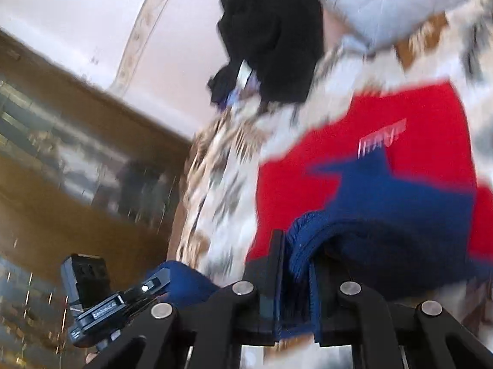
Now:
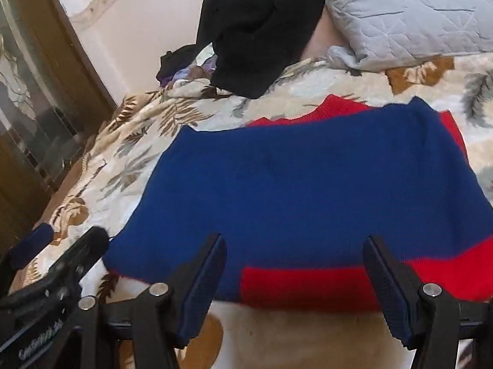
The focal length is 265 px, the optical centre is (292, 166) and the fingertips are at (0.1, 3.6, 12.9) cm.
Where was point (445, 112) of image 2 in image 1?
[446, 78]
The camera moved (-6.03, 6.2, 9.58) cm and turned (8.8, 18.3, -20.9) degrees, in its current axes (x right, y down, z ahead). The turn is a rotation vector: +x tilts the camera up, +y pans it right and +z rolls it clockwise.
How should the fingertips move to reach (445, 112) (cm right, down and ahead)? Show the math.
Same point in image 1: (446, 78)
Lens distortion: too large to triangulate
Estimated depth ≈ 27.7 cm
Right of the camera ≈ 18.6 cm
Down from the camera ≈ -6.6 cm
From the fingertips = (right, down, depth) − fingertips = (18.6, -6.6, 27.7) − (0.1, 3.6, 12.9) = (18.5, -10.2, 14.8) cm
Between the fingers? no
